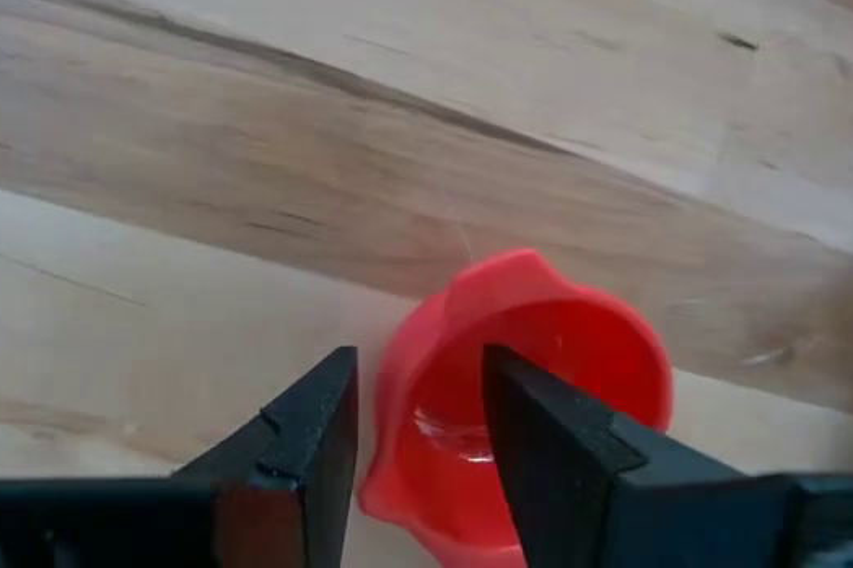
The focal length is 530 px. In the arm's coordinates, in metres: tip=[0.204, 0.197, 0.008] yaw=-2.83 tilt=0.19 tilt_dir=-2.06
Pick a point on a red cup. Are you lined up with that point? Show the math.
Red cup: at (425, 419)
Spot straight below the gripper: (410, 339)
Error right in the image ≈ 0.003 m
Error up in the image ≈ -0.020 m
Image right, in the arm's axes = (cos(yaw), sin(yaw)) = (cos(-2.83), sin(-2.83)) = (-0.952, -0.307)
Image up, in the arm's axes = (-sin(yaw), cos(yaw)) = (0.307, -0.952)
Move = error right × image right + error up × image up = 0.003 × (-0.952, -0.307) + (-0.020) × (0.307, -0.952) = (-0.009, 0.018) m
Target = tip + move = (0.204, 0.197) + (-0.009, 0.018) = (0.195, 0.215) m
Distance to move = √((-0.009)² + 0.018²) = 0.02012 m
Lined up (within 0.02 m)? 0.02012 ≥ 0.02, so no
